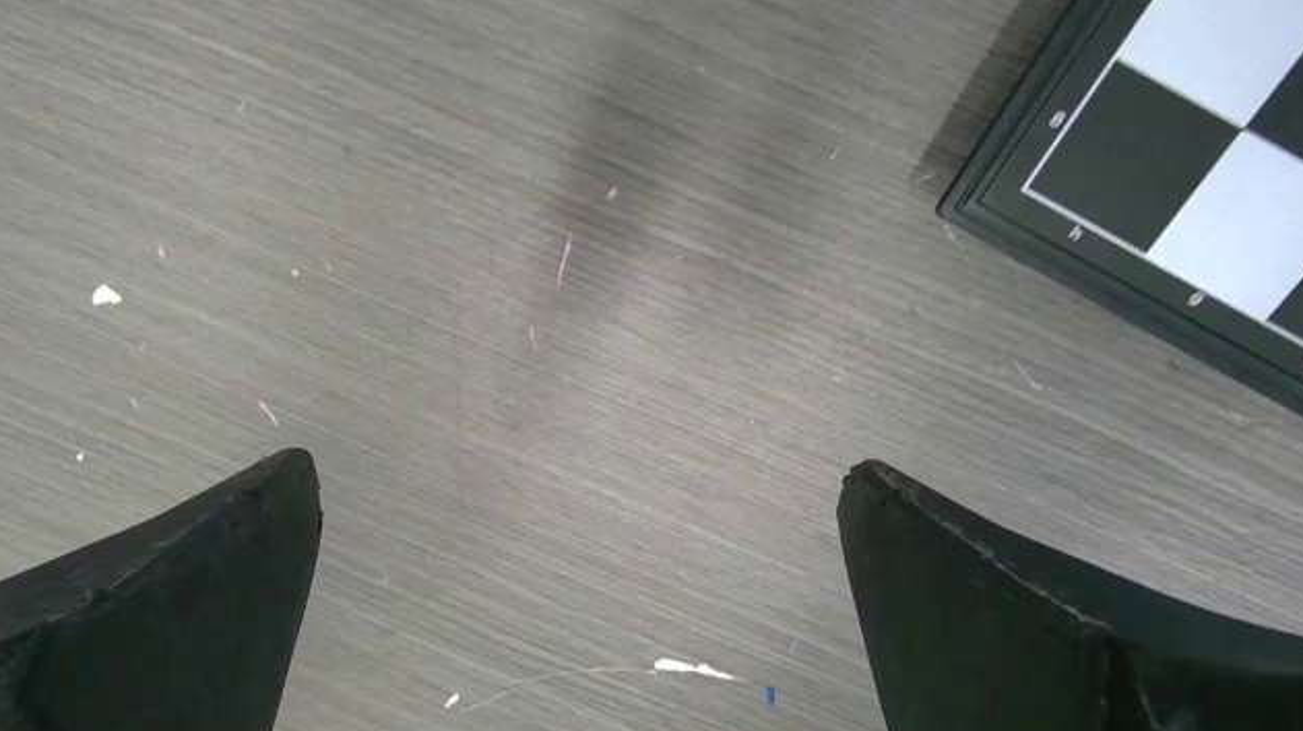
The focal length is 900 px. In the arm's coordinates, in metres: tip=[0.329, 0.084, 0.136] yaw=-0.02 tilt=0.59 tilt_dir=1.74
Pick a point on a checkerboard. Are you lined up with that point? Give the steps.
Checkerboard: at (1233, 166)
Spot straight below the gripper: (632, 310)
Error right in the picture ≈ 0.146 m
Error up in the picture ≈ 0.047 m
Picture right, in the arm's axes = (cos(yaw), sin(yaw)) = (cos(-0.02), sin(-0.02)) = (1.000, -0.020)
Picture up, in the arm's axes = (-sin(yaw), cos(yaw)) = (0.020, 1.000)
Move = error right * picture right + error up * picture up = 0.146 * (1.000, -0.020) + 0.047 * (0.020, 1.000) = (0.147, 0.044) m
Goal = tip + move = (0.329, 0.084) + (0.147, 0.044) = (0.476, 0.128) m
Distance to move = sqrt(0.147^2 + 0.044^2) = 0.153 m
Lined up (within 0.02 m)? 0.153 >= 0.02, so no
